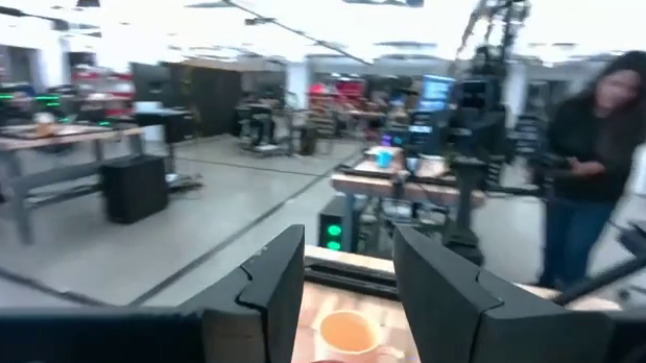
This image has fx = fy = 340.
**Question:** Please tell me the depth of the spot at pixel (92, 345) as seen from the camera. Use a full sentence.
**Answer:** The distance from the camera to the spot at pixel (92, 345) is 0.04m.

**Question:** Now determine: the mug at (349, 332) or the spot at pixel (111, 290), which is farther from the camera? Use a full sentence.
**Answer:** When the mug at (349, 332) and the spot at pixel (111, 290) are compared by camera distance, the farther is the spot at pixel (111, 290).

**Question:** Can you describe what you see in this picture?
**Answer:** I see a large, bright workshop or lab with workbenches and equipment, a person with long dark hair standing on the right, and a cup between my open gripper fingers.

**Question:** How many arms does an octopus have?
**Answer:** An octopus has eight arms.

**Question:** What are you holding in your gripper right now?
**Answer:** Nothing, it's empty.

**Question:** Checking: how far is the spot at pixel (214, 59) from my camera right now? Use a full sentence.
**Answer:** The spot at pixel (214, 59) sits 5.53m from the camera.

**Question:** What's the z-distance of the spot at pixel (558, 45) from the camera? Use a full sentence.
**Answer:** Looking through the camera, the spot at pixel (558, 45) is about 4.26m away.

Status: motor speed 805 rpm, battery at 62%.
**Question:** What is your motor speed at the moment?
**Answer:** My motor speed is 805 rpm.

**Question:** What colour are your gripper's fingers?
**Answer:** My gripper's fingers are black.

